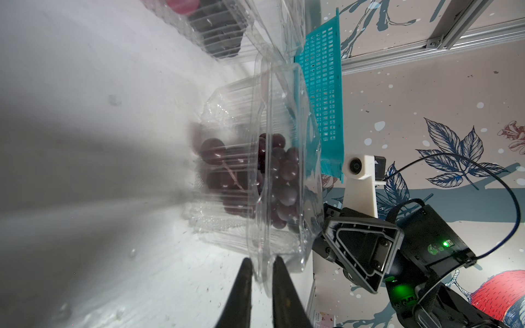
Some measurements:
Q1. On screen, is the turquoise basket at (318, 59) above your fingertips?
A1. Yes

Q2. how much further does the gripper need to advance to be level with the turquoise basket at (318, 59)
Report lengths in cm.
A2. Approximately 40cm

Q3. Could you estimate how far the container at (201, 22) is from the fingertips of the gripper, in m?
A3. Approximately 0.14m

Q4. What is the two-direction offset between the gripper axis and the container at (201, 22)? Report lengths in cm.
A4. Left by 4cm / up by 11cm

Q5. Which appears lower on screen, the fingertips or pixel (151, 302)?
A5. Pixel (151, 302)

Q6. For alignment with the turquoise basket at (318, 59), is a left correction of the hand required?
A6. No

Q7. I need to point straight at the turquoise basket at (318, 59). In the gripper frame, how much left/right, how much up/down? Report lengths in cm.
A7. Right by 13cm / up by 9cm

